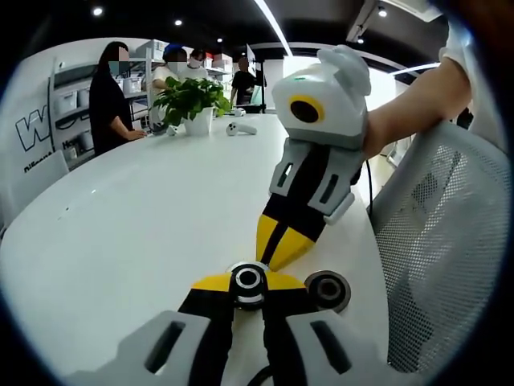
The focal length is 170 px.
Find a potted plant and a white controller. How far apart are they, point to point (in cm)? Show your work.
Potted plant: at (189, 100), depth ~ 60.5 cm
White controller: at (234, 128), depth ~ 65.6 cm
Offset in the image plane ~ 23.1 cm
Depth offset = 65.6 - 60.5 = 5.1 cm
Straight-line distance = sqrt(offset in the image plane**2 + depth offset**2) = sqrt(23.1**2 + 5.1**2) = 23.7 cm
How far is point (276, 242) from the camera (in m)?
0.145
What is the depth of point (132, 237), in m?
0.177
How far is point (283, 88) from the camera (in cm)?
10.4
